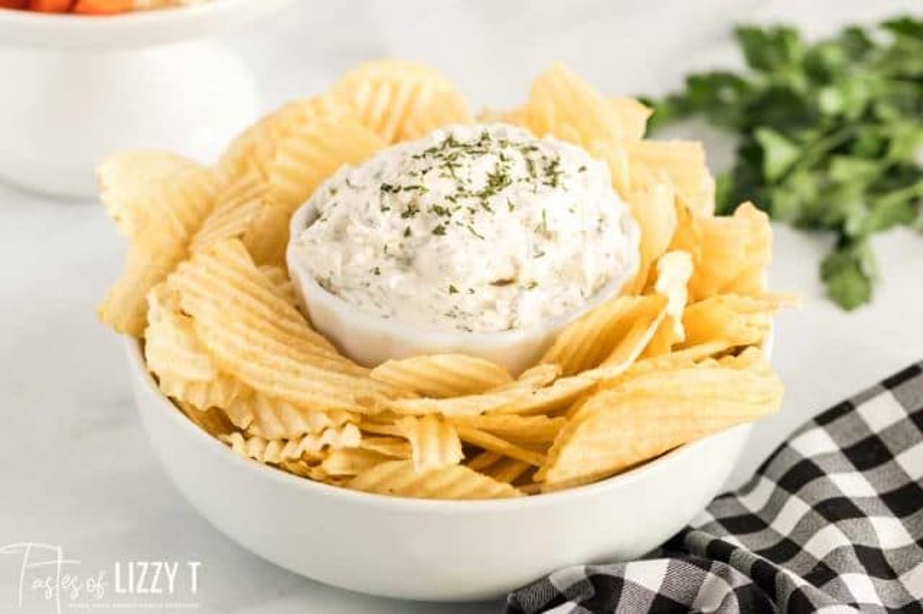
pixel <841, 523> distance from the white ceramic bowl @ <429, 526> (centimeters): 14.5
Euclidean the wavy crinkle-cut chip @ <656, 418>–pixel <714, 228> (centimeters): 8.9
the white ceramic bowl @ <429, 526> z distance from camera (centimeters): 62.2
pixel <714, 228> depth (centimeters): 69.3
